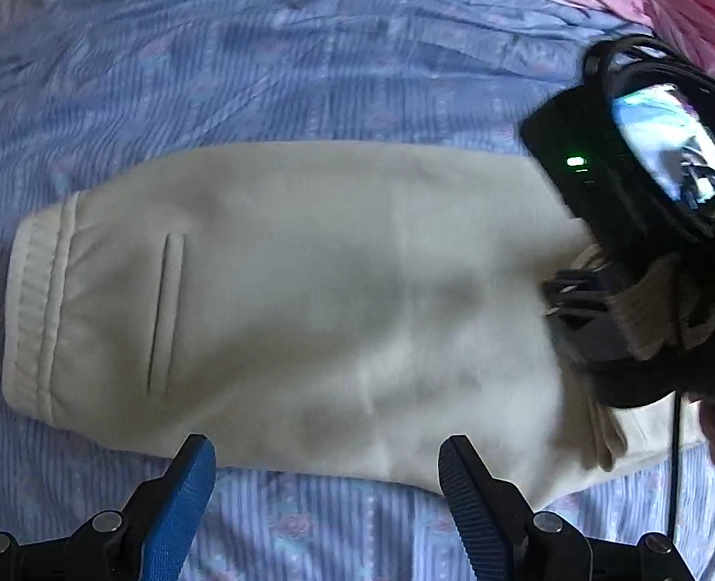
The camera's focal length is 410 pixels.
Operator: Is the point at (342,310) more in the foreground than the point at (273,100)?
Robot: yes
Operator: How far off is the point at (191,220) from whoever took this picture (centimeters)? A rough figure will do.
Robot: 24
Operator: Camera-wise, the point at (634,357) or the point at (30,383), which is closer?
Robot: point at (634,357)
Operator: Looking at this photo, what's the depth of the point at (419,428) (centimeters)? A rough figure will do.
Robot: 23
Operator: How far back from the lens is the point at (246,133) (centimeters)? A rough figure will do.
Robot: 29
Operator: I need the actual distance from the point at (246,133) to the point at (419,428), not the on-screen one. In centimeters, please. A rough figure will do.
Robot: 25
